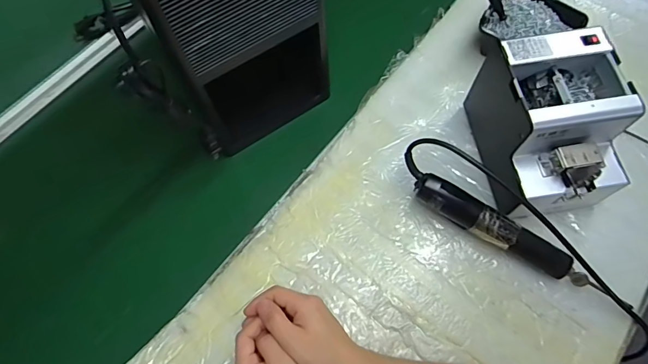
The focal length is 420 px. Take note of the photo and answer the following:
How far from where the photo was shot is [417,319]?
1.637 feet

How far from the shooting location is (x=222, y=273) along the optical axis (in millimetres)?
532

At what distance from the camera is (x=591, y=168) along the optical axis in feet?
1.571

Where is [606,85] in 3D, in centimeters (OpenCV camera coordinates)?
(33.0, -11.3, 48.7)

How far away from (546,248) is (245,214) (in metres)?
0.415

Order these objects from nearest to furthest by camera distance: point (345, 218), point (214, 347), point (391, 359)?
point (391, 359)
point (214, 347)
point (345, 218)

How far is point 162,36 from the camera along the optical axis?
0.409 m

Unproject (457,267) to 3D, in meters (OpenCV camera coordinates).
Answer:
(0.167, 0.107, 0.521)

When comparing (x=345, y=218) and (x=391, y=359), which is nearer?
(x=391, y=359)

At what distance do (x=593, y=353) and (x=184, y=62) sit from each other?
1.839ft

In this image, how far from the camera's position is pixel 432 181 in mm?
519

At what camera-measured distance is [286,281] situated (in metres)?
0.520

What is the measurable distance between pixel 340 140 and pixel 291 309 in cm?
26.0

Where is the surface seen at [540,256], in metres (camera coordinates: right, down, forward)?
(0.257, 0.088, 0.493)

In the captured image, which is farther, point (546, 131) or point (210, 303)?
point (210, 303)

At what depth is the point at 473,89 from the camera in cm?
57.3

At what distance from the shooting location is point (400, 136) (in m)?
0.605

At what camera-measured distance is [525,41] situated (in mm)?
482

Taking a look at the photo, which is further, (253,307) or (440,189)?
(440,189)

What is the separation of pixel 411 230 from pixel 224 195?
0.921 ft

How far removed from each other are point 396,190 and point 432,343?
19.7 cm

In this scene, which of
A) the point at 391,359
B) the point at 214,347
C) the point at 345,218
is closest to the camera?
the point at 391,359

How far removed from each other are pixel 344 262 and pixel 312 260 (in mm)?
40
